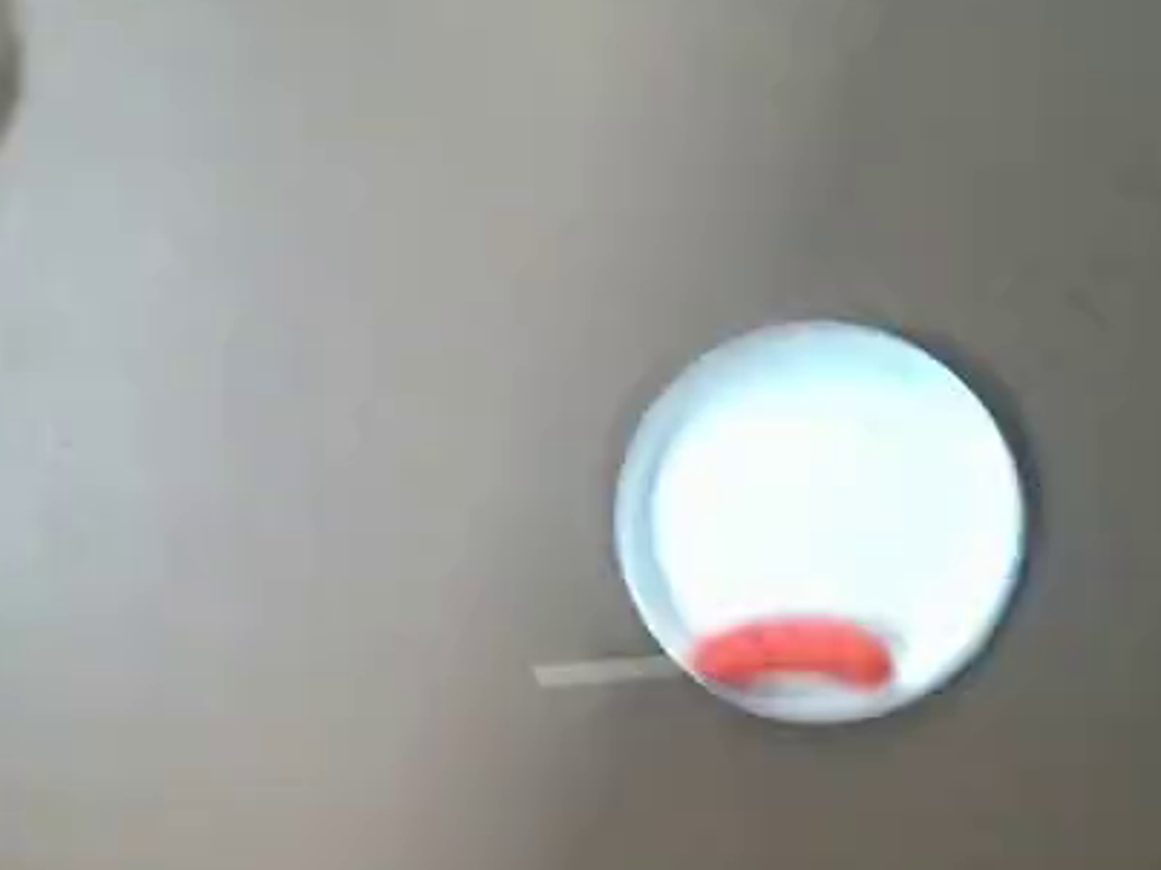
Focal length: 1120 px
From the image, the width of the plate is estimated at 0.192 m.
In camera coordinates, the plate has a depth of 0.532 m.
